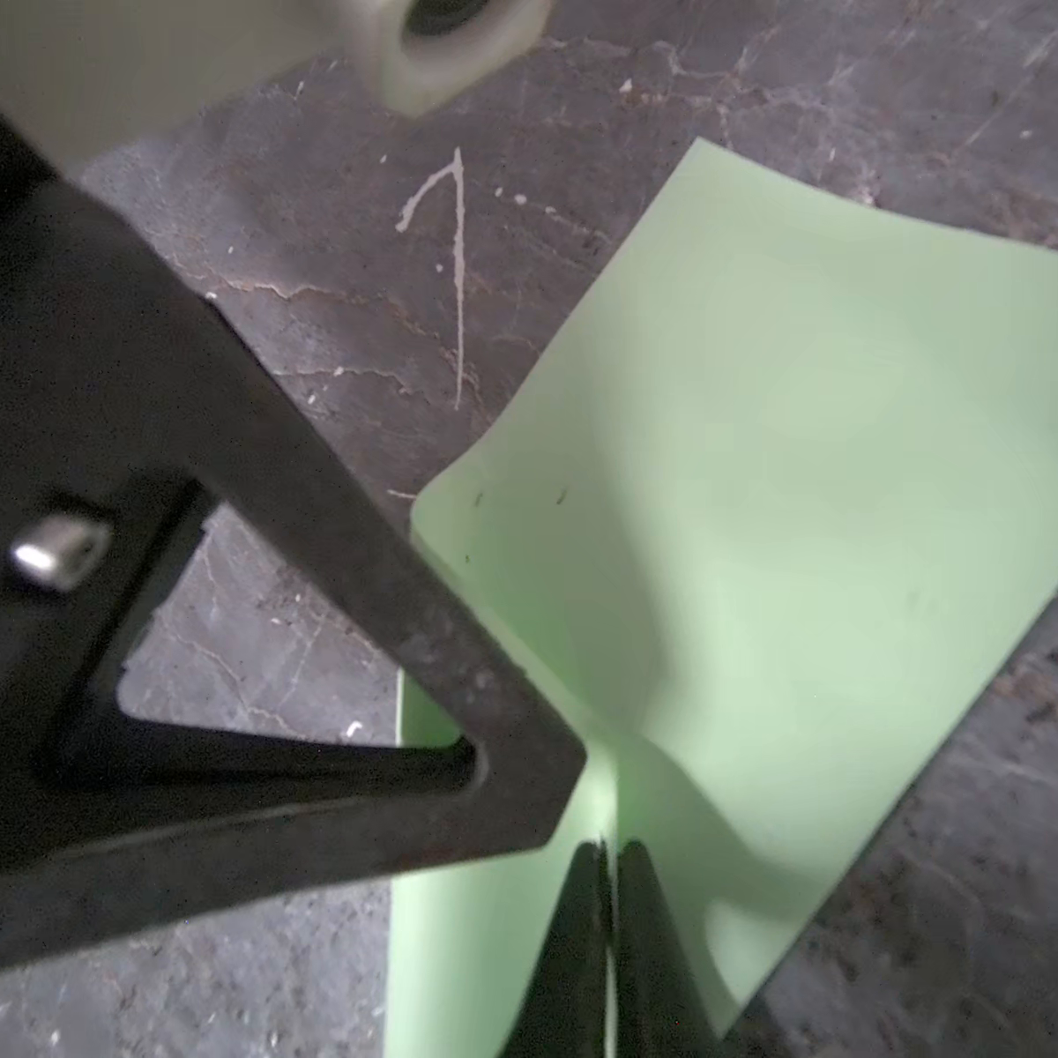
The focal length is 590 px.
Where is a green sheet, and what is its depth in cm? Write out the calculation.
Pixel: (828, 431)
Edges: (479, 442), (917, 772)
Size in the image = √((917 − 479)² + (772 − 442)²) = 548 px
Real size ≈ 9.9 cm
Distance = focal length × real size ÷ size in the image = 590 × 9.9 ÷ 548 = 10.7 cm
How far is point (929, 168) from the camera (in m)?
0.109
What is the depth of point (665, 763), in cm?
9.9
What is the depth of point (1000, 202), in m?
0.103
